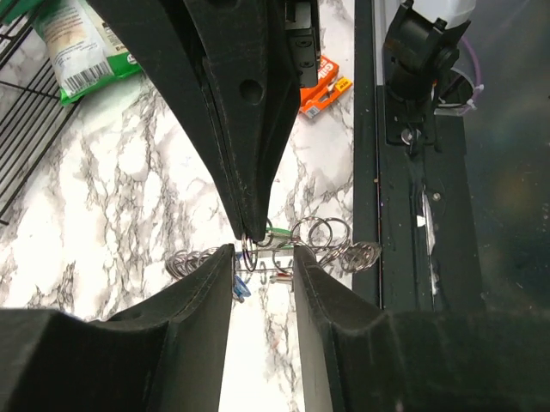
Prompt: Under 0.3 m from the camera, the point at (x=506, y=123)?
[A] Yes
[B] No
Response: B

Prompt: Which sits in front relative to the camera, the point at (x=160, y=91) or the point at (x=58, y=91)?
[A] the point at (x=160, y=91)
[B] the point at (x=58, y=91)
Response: A

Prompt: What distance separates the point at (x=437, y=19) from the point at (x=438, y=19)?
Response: 0.001 m

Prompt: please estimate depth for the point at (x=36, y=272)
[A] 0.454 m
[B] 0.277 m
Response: A

